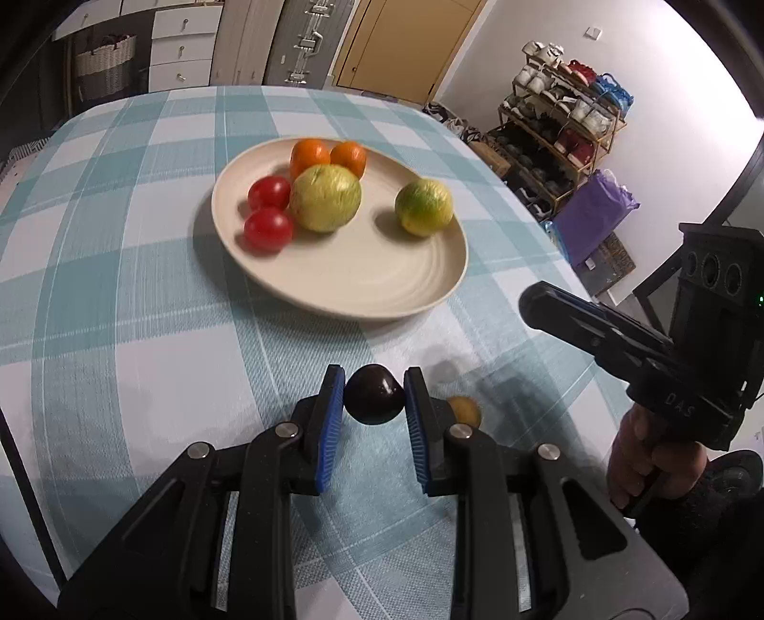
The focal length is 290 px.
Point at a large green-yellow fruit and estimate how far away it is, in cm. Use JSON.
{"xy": [324, 201], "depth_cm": 20.1}
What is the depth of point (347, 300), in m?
0.203
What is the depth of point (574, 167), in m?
1.343
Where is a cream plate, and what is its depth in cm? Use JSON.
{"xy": [367, 270], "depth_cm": 23.0}
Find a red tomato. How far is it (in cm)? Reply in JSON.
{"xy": [269, 227], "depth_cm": 19.0}
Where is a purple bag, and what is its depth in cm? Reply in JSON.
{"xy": [598, 207], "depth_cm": 123.1}
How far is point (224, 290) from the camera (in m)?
0.184
